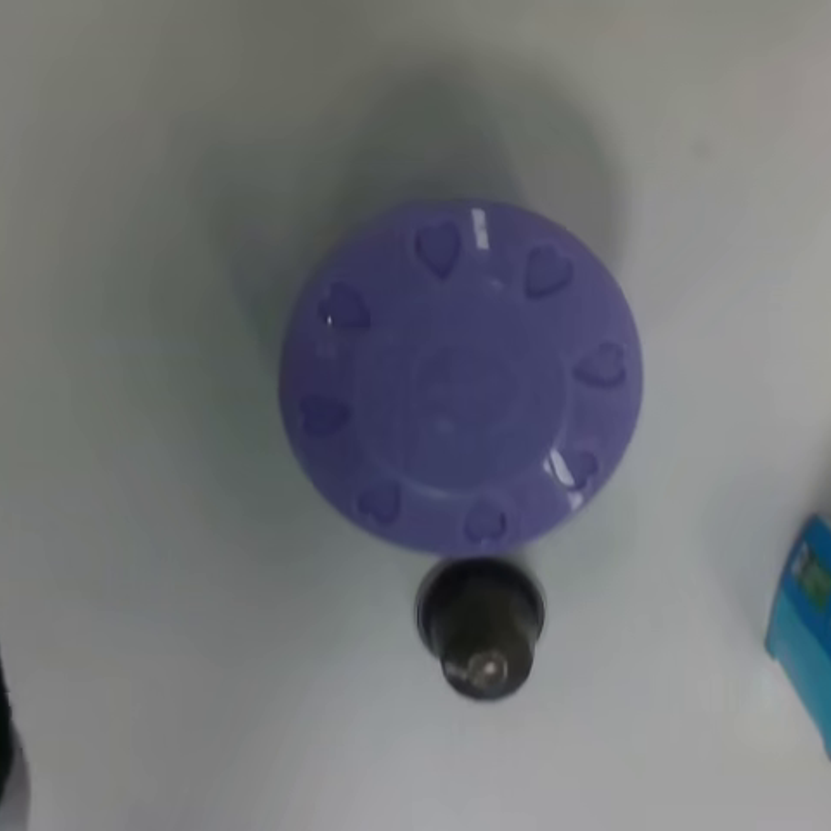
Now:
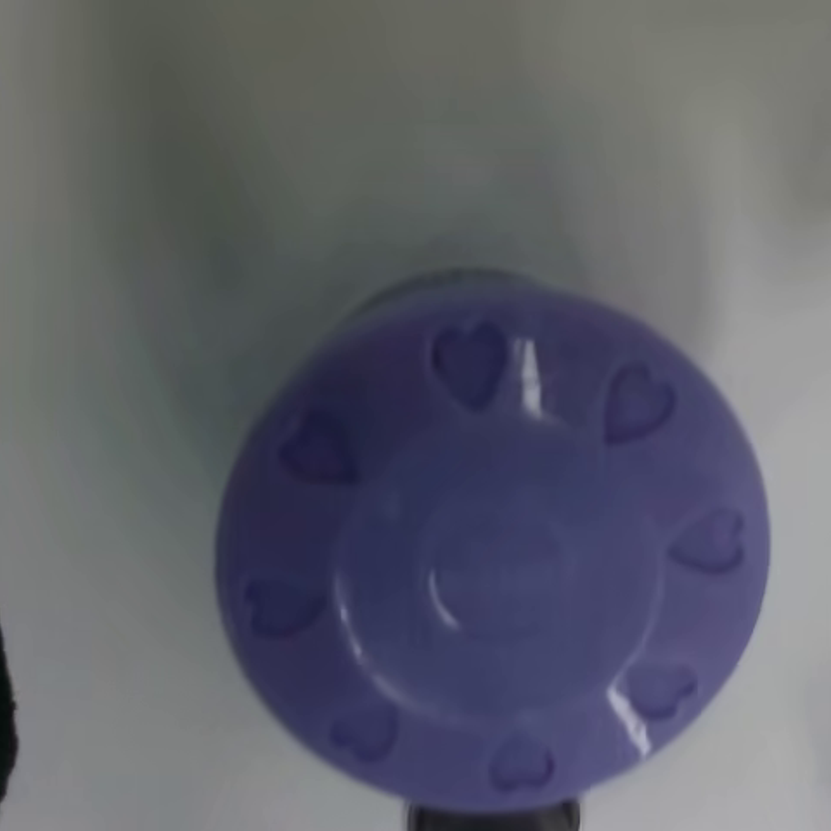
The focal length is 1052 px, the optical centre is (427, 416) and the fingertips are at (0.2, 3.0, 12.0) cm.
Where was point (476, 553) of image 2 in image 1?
[446, 373]
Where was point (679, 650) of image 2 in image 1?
[585, 440]
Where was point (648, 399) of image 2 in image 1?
[554, 268]
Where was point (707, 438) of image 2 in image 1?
[594, 295]
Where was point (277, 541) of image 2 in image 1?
[319, 369]
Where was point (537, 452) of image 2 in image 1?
[483, 306]
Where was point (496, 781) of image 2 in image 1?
[468, 535]
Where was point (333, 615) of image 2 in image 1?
[356, 419]
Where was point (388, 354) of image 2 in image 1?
[387, 243]
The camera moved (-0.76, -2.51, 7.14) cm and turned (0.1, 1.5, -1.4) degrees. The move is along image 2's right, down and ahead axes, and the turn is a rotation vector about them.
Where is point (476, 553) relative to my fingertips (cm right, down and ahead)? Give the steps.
Same point in image 1: (446, 373)
Lens distortion: small
Corrected for the turn = (446, 373) rotated by (-0.1, -1.5, 1.4) degrees = (419, 375)
Disparity in y = 375 − 553 = -178 px
Pixels from centre = 375 − 416 = -41 px
Depth = (focal length × move down − pixels from centre × move ahead) ÷ disparity = (1052 × (-2.51) − (-41) × 7.14) ÷ (-178) = (-2640.52 − (-292.74)) ÷ (-178) = -2347.78 ÷ (-178) = 13.2 cm
Right of the camera = (x − centre x) × depth ÷ focal length = (476 − 427) × 13.2 ÷ 1052 = 0.6 cm
Down from the camera = (y − centre y) × depth ÷ focal length = (553 − 416) × 13.2 ÷ 1052 = 1.7 cm
Offset = (right, down, depth) − fingertips = (0.6, 1.7, 13.2) − (0.2, 3.0, 12.0) = (0.4, -1.3, 1.2) cm
Is that point where the fingertips would close? no
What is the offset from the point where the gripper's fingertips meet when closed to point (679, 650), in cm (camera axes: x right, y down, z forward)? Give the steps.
Same point in image 1: (585, 440)
Lens distortion: small
Corrected for the turn = (585, 440) rotated by (-0.1, -1.5, 1.4) degrees = (556, 445)
Disparity in y = 445 − 650 = -205 px
Pixels from centre = 445 − 416 = 29 px
Depth = (focal length × move down − pixels from centre × move ahead) ÷ disparity = (1052 × (-2.51) − 29 × 7.14) ÷ (-205) = (-2640.52 − 207.06) ÷ (-205) = -2847.58 ÷ (-205) = 13.9 cm
Right of the camera = (x − centre x) × depth ÷ focal length = (679 − 427) × 13.9 ÷ 1052 = 3.3 cm
Down from the camera = (y − centre y) × depth ÷ focal length = (650 − 416) × 13.9 ÷ 1052 = 3.1 cm
Offset = (right, down, depth) − fingertips = (3.3, 3.1, 13.9) − (0.2, 3.0, 12.0) = (3.1, 0.1, 1.9) cm
Is that point where the fingertips would close? no
